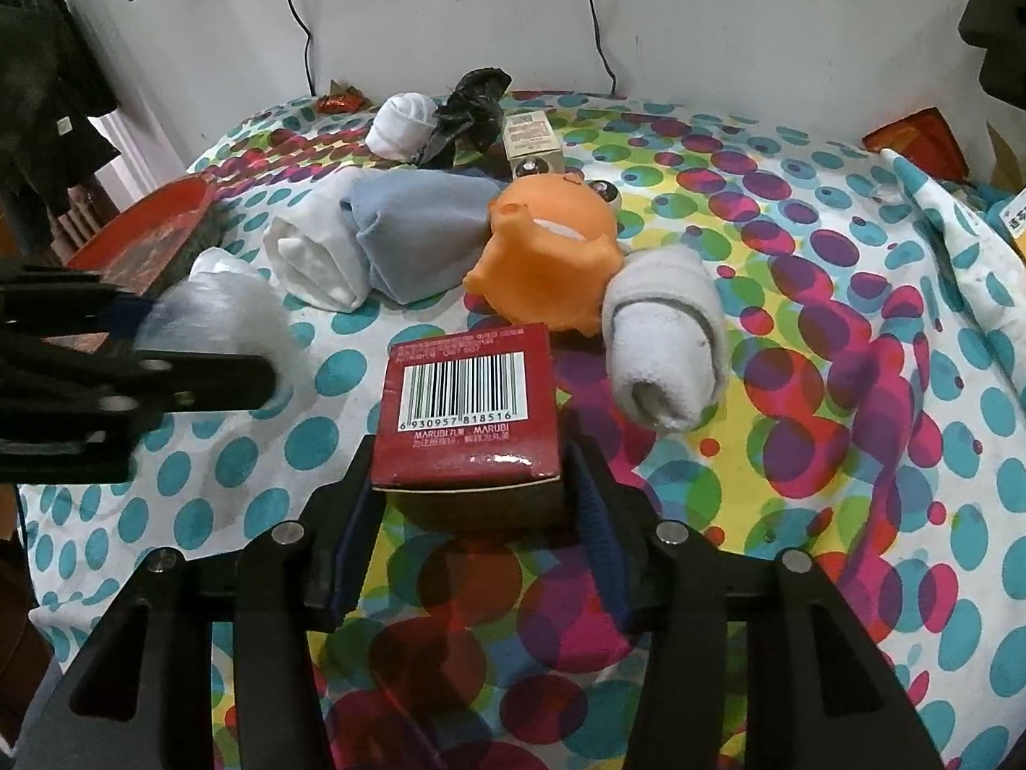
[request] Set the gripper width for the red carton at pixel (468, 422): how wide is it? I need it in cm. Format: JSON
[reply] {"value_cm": 4.2}
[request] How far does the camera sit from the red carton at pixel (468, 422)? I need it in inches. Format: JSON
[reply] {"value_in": 3.9}
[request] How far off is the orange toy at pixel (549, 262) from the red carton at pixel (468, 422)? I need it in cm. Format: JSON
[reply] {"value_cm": 6.1}
